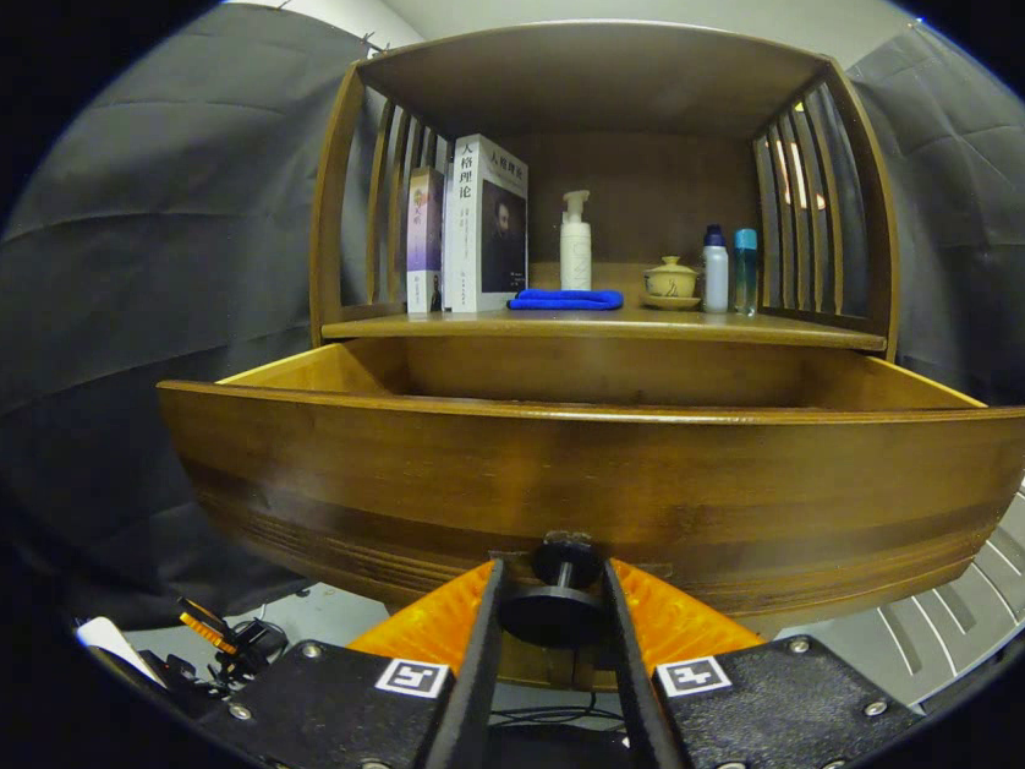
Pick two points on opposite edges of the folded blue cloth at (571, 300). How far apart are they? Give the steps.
Real span ≈ 14.4 cm
Edge pixels: (513, 300), (623, 300)
Apparent span = 623 − 513 = 110 px
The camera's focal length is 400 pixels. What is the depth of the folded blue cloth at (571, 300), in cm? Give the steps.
Distance = focal length × real span / apparent span = 400 × 14.4 / 110 = 52.4 cm
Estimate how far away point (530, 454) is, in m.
0.140
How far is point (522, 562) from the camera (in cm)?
15.4
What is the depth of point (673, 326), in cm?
29.9
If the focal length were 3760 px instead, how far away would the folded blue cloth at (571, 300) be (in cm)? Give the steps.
Distance = focal length × real span / apparent span = 3760 × 14.4 / 110 = 492.2 cm
